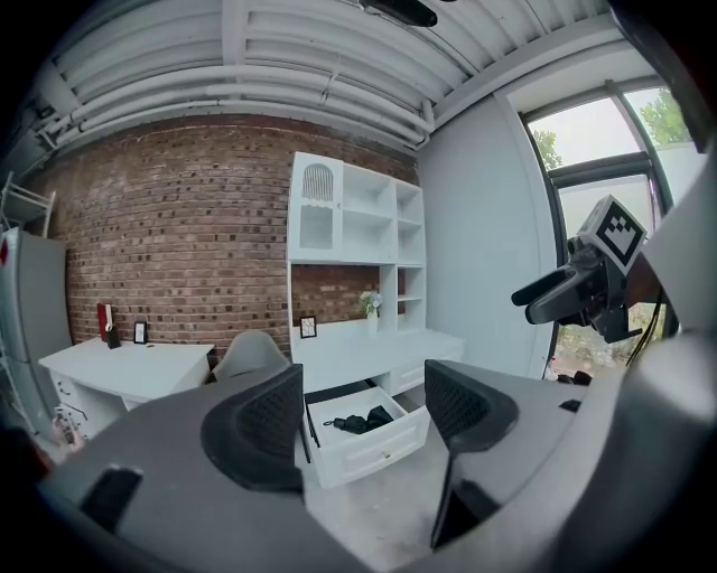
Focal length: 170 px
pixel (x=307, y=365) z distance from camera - 71 cm
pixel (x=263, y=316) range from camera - 103 cm
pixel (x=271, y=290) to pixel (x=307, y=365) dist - 60 cm
